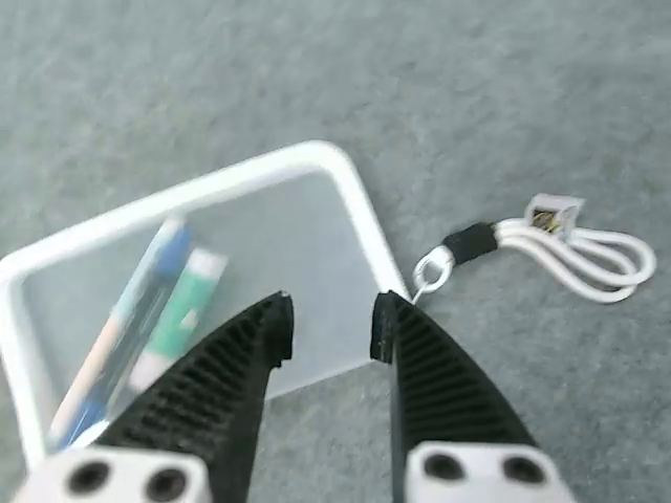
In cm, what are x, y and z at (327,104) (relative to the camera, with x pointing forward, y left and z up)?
(26.9, 0.1, 8.0)

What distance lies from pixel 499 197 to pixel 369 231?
0.08 meters

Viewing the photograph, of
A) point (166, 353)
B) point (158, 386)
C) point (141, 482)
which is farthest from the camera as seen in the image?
point (166, 353)

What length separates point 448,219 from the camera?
0.27 metres

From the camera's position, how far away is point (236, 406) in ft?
0.31

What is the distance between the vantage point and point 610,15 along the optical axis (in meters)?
0.27

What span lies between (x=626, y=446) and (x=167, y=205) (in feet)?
0.94

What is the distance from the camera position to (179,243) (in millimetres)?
265

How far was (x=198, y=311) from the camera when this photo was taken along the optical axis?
0.837 feet

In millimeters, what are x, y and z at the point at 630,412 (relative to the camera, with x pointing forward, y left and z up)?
(263, -166, -91)

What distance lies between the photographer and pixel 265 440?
264mm

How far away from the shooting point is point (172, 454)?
0.08 meters

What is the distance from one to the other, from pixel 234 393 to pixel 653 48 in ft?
0.99

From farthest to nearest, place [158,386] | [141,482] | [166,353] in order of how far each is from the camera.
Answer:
[166,353], [158,386], [141,482]

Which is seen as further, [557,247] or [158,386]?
[557,247]

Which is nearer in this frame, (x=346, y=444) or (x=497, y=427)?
(x=497, y=427)

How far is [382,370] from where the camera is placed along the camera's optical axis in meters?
0.27

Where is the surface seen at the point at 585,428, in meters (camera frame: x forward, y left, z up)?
(0.263, -0.141, -0.100)

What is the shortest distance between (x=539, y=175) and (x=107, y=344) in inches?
10.00

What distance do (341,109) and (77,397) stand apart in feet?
0.69

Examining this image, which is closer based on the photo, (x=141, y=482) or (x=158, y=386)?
(x=141, y=482)

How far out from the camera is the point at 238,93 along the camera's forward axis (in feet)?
0.88

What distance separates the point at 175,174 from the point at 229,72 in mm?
65
